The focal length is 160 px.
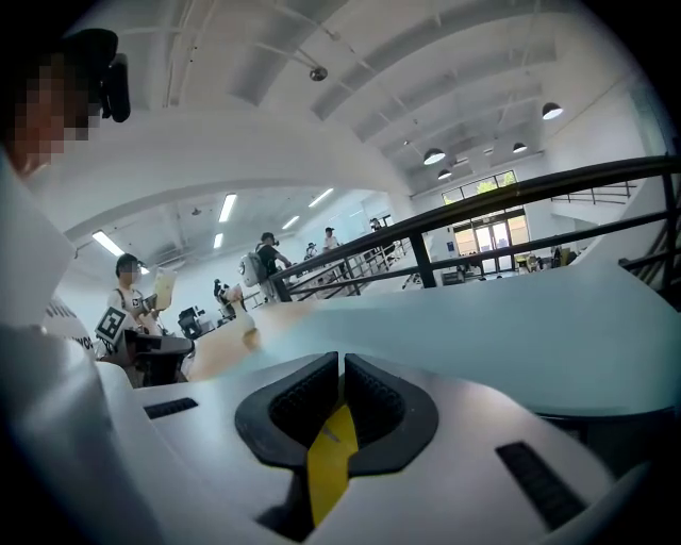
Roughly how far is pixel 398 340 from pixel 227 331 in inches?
52.97

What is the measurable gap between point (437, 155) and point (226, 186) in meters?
3.804

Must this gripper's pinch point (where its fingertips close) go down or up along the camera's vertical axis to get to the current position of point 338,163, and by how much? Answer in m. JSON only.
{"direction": "up", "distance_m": 2.201}

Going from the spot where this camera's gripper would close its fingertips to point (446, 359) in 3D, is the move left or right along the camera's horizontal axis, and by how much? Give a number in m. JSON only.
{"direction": "right", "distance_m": 0.196}

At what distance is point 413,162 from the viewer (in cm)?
468.3

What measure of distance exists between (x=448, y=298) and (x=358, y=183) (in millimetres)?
3414

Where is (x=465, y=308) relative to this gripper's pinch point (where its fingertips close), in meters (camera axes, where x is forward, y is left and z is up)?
(0.239, -0.325, -0.036)

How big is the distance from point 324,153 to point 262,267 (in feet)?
7.430

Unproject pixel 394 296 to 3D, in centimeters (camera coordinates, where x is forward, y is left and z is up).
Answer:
(62.1, -21.3, -9.3)

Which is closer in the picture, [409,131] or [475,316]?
[475,316]

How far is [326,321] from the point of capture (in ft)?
2.138

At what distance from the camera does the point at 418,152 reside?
13.281ft

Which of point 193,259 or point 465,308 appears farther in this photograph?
point 193,259

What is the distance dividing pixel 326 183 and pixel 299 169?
535mm

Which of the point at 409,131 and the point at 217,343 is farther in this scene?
the point at 409,131

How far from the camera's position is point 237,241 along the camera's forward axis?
521.3cm

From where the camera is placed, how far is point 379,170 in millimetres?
4037

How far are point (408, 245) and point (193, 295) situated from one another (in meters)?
7.234

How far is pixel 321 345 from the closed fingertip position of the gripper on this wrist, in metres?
0.418

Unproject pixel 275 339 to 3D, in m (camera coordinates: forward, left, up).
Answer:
(0.668, 0.298, -0.298)

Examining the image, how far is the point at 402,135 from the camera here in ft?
11.106

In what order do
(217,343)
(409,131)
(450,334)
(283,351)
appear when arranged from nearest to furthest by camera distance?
1. (450,334)
2. (283,351)
3. (217,343)
4. (409,131)

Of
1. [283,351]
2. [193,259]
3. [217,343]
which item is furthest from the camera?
[193,259]

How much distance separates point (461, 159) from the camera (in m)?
3.881

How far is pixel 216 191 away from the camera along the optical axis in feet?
4.469

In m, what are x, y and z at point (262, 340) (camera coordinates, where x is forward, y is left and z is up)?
(0.707, 0.384, -0.327)

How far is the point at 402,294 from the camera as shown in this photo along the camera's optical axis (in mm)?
606
